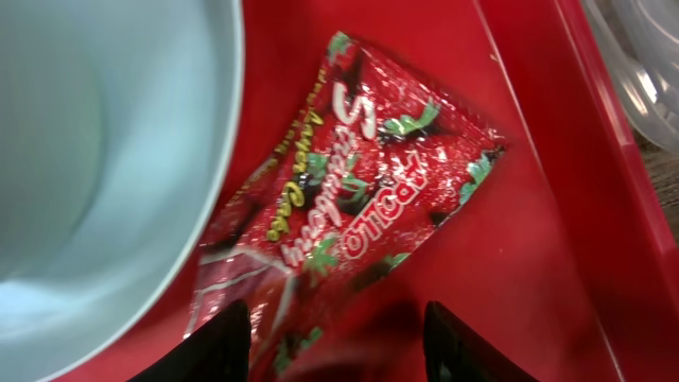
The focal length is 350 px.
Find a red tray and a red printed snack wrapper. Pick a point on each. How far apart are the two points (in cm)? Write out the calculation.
Red tray: at (547, 264), depth ≈ 9.7 cm
Red printed snack wrapper: at (378, 165), depth ≈ 9.2 cm
Offset in the image plane ≈ 5.6 cm
Depth offset = 9.7 - 9.2 = 0.5 cm
Straight-line distance = √(offset in the image plane² + depth offset²) = √(5.6² + 0.5²) = 5.6 cm
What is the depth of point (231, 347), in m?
0.079
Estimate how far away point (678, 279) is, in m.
0.079
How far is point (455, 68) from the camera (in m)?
0.100
